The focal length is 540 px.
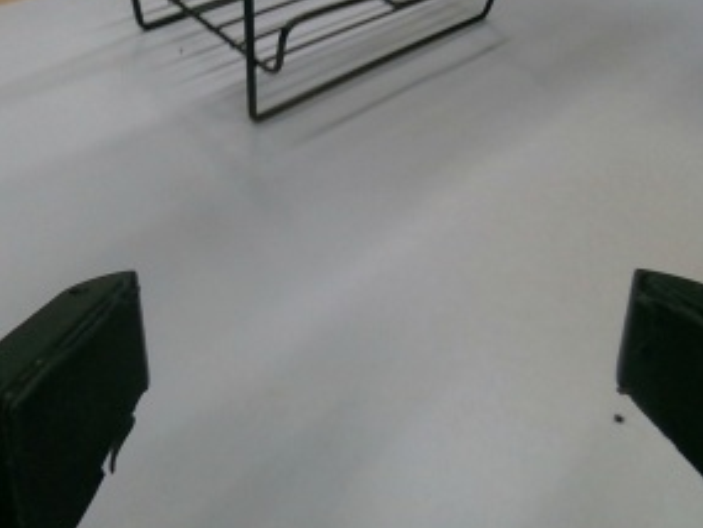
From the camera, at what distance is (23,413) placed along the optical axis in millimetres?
59

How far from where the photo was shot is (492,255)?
0.234 metres

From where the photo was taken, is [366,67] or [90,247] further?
[366,67]

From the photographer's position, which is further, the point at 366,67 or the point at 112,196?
the point at 366,67

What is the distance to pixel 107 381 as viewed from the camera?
77 mm

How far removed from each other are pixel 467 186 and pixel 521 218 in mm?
29

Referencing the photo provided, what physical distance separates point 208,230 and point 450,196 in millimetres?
112

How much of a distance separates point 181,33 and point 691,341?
0.312 meters

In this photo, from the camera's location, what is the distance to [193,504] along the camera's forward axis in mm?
157

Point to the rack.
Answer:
(319, 28)

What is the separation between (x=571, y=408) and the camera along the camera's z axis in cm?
19.4

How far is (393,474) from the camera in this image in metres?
0.171

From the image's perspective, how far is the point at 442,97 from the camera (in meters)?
0.302

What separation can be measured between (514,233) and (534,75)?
136 millimetres

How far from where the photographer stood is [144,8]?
1.050 ft

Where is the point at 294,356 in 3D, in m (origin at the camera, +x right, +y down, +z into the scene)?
(-0.021, 0.033, 0.192)

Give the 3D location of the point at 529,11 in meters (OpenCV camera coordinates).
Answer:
(0.124, -0.177, 0.380)

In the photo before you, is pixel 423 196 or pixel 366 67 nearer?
pixel 423 196
